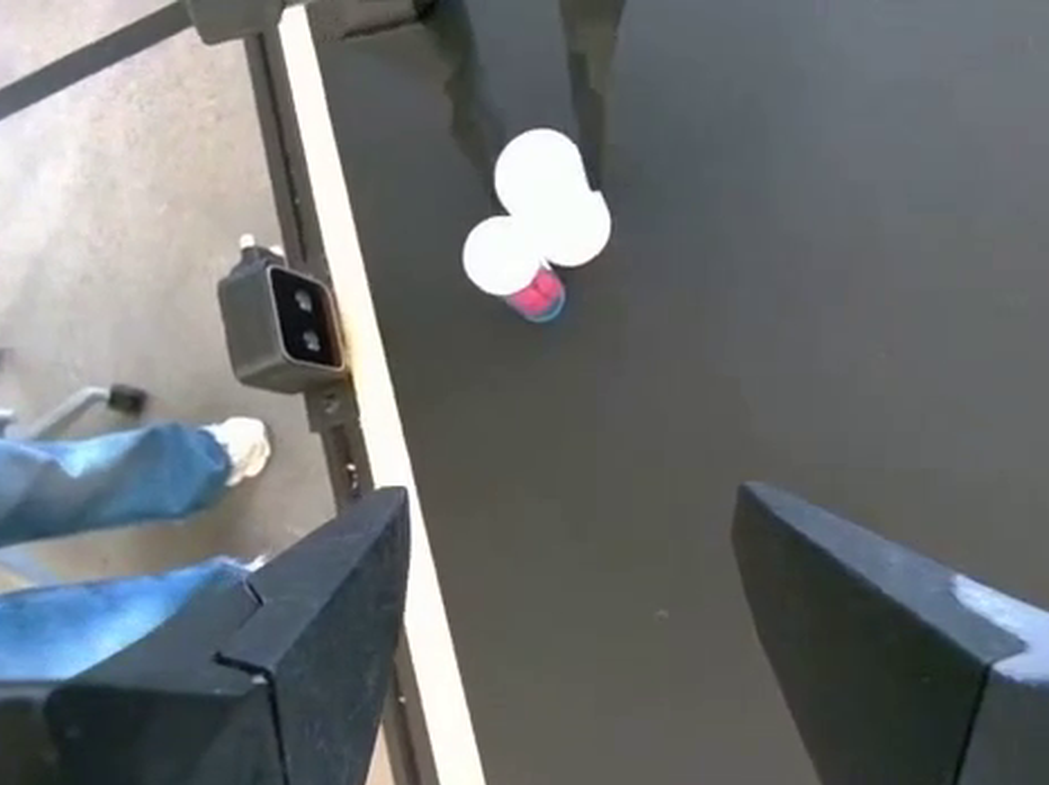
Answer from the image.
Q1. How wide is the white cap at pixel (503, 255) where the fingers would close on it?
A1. Somewhere near 28 mm.

